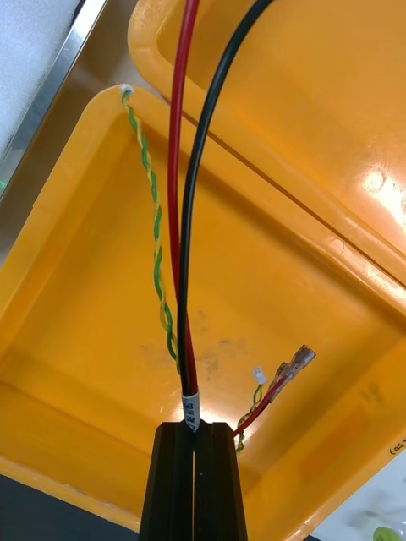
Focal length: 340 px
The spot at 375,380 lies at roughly thirty-one centimetres from the camera.
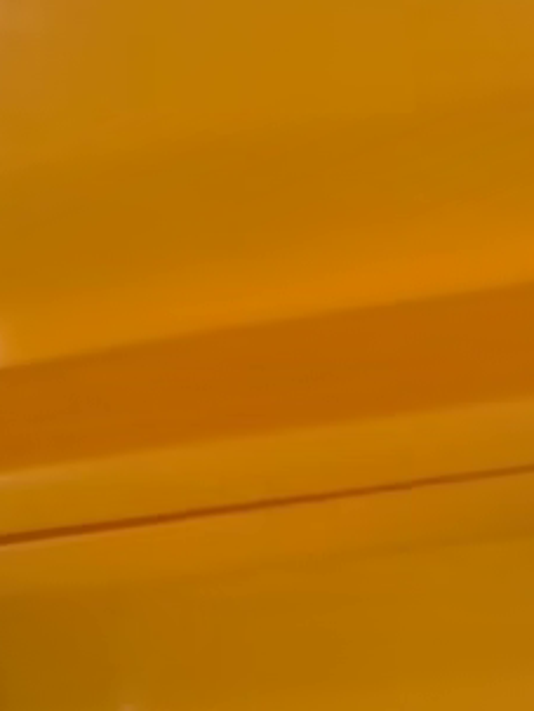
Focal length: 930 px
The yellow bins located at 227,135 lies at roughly twenty-three centimetres from the camera.
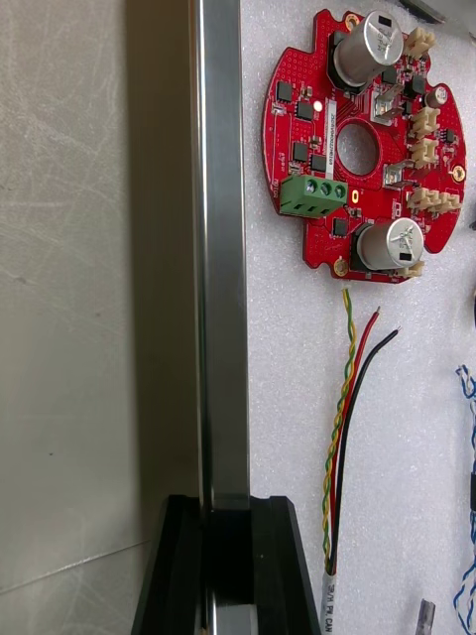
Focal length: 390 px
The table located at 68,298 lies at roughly ten centimetres from the camera.
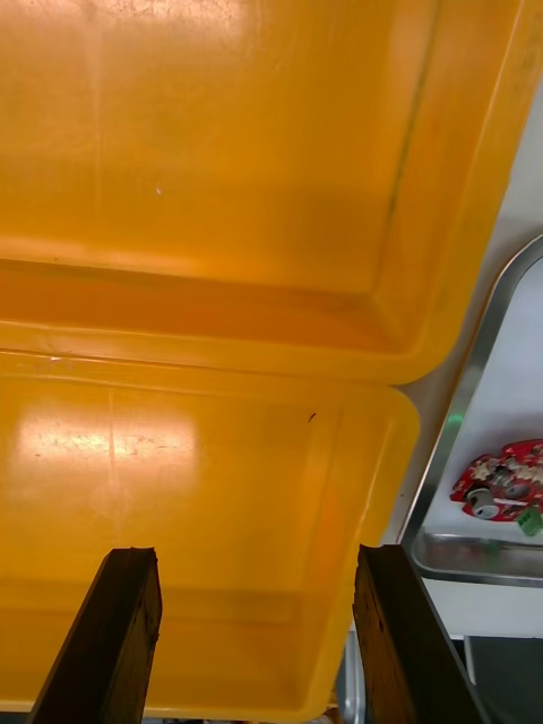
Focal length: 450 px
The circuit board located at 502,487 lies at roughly thirty-one centimetres from the camera.
